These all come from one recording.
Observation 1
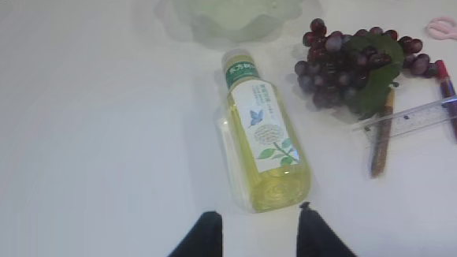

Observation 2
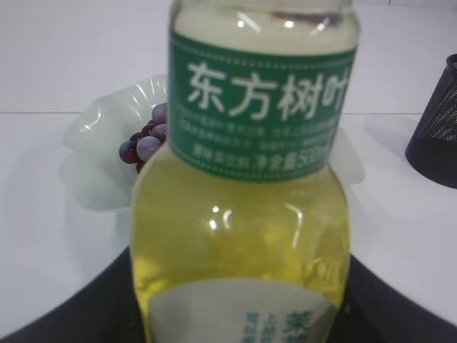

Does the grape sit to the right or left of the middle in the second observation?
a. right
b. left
b
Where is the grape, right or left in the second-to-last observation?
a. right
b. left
a
